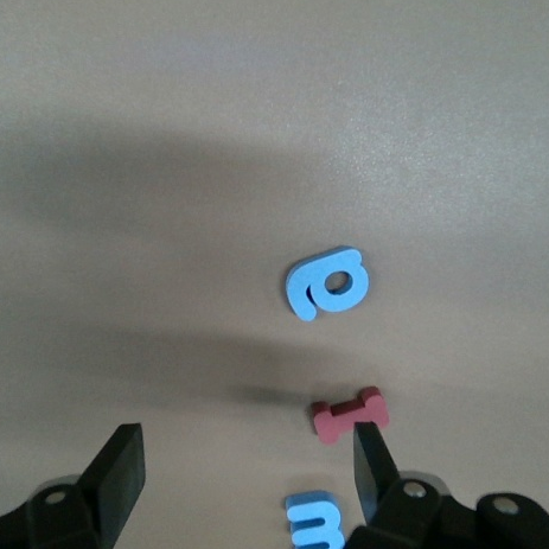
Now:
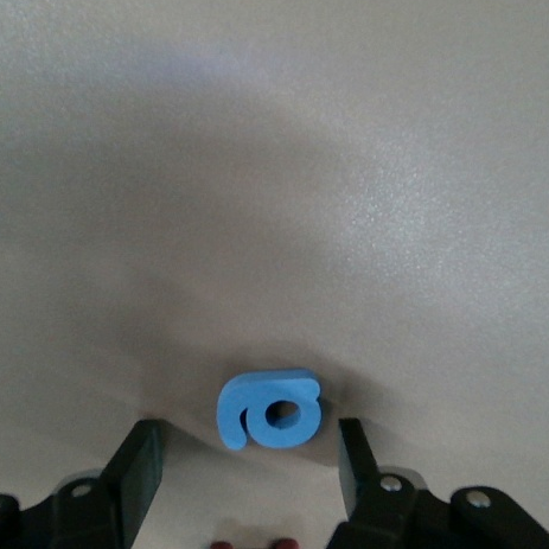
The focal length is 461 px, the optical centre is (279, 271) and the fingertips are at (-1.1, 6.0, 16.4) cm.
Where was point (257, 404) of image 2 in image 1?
[316, 279]
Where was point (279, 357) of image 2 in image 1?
[323, 242]
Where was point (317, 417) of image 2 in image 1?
[365, 278]
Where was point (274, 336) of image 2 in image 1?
[315, 226]
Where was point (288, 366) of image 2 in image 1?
[333, 246]
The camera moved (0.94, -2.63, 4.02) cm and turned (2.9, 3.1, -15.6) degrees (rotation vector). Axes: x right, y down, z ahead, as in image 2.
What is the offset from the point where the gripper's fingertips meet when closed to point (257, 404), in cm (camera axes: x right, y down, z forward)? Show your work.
Match in image 1: (316, 279)
Lens distortion: small
Without the rotation = (316, 279) rotated by (-2.9, -3.1, 15.6) degrees = (285, 308)
Disparity in y = 308 - 404 = -96 px
Pixels from centre = 308 - 271 = 37 px
Depth = (focal length * move down - pixels from centre * move ahead) / disparity = (461 * (-2.63) - 37 * 4.02) / (-96) = (-1212.43 - 148.74) / (-96) = -1361.17 / (-96) = 14.2 cm
Right of the camera = (x - centre x) * depth / focal length = (257 - 279) * 14.2 / 461 = -0.7 cm
Down from the camera = (y - centre y) * depth / focal length = (404 - 271) * 14.2 / 461 = 4.1 cm
From the fingertips = (right, down, depth) - fingertips = (-0.7, 4.1, 14.2) - (-1.1, 6.0, 16.4) = (0.4, -1.9, -2.2) cm
If I closed now, would that point be between the fingertips? no
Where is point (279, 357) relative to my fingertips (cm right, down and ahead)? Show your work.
Match in image 1: (323, 242)
Lens distortion: small
Without the rotation = (323, 242) rotated by (-2.9, -3.1, 15.6) degrees = (301, 275)
Disparity in y = 275 - 357 = -82 px
Pixels from centre = 275 - 271 = 4 px
Depth = (focal length * move down - pixels from centre * move ahead) / disparity = (461 * (-2.63) - 4 * 4.02) / (-82) = (-1212.43 - 16.08) / (-82) = -1228.51 / (-82) = 15.0 cm
Right of the camera = (x - centre x) * depth / focal length = (279 - 279) * 15.0 / 461 = 0.0 cm
Down from the camera = (y - centre y) * depth / focal length = (357 - 271) * 15.0 / 461 = 2.8 cm
From the fingertips = (right, down, depth) - fingertips = (0.0, 2.8, 15.0) - (-1.1, 6.0, 16.4) = (1.1, -3.2, -1.4) cm
If I closed now, would that point be between the fingertips? no
